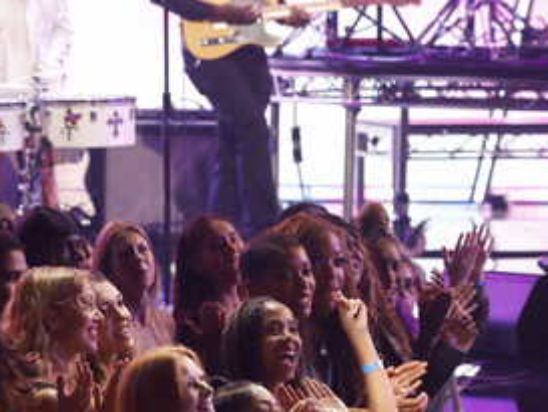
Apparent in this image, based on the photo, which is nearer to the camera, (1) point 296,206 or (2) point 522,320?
(1) point 296,206

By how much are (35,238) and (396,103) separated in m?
9.12

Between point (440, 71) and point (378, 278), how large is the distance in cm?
785

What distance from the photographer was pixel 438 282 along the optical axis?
10887 millimetres

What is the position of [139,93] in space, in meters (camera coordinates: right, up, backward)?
(-0.83, 0.69, -25.39)

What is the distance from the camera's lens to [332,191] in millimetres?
25560

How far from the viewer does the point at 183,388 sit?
314 inches

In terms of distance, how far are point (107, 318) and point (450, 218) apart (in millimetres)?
14926

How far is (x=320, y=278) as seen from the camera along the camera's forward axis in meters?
10.1

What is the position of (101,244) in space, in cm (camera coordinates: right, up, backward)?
(-42, -9, -1004)

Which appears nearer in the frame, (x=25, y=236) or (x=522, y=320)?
(x=25, y=236)

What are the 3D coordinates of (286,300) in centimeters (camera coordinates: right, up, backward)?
(3, -22, -967)

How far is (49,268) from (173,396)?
2.20 feet

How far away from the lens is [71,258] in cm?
1014

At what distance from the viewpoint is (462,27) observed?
831 inches

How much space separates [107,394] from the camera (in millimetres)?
8307

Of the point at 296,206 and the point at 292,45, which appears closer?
the point at 296,206

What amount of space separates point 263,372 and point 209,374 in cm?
83

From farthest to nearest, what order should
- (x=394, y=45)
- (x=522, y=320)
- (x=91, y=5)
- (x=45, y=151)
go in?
1. (x=91, y=5)
2. (x=394, y=45)
3. (x=45, y=151)
4. (x=522, y=320)

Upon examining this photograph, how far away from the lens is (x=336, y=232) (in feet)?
33.9

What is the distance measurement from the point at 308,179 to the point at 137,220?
6.01 meters

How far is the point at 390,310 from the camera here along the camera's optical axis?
10.9 metres

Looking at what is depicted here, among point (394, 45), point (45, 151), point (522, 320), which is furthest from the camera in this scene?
point (394, 45)
